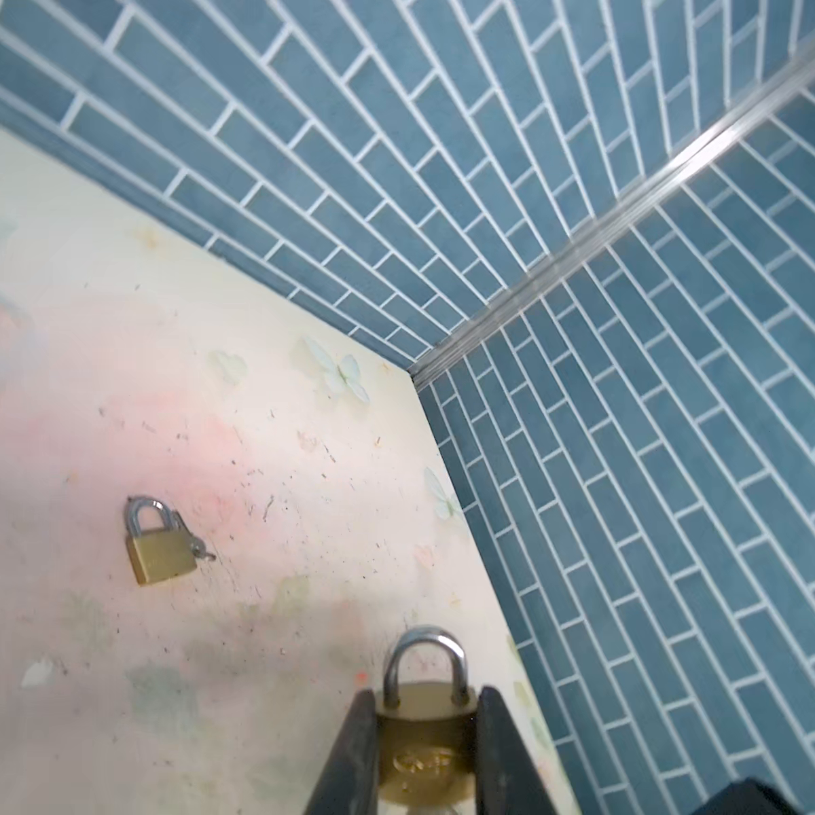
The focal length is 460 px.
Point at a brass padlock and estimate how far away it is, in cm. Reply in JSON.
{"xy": [424, 711], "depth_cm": 8.5}
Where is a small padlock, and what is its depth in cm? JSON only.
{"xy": [161, 550], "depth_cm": 29.2}
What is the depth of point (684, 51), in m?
0.555
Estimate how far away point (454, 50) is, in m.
0.464
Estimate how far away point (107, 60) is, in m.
0.384
